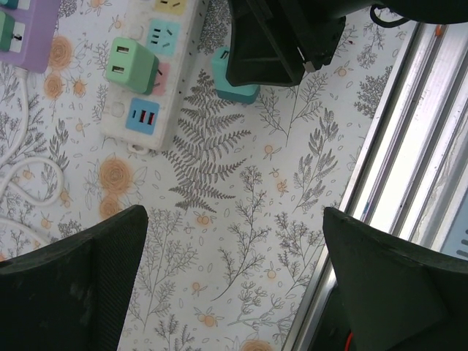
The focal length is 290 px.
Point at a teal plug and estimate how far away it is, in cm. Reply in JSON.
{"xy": [132, 66], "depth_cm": 25.7}
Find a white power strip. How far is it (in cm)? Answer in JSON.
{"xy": [180, 17], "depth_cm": 29.1}
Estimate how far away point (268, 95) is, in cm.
30.6
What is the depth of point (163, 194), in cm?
33.6
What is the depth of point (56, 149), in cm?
36.4
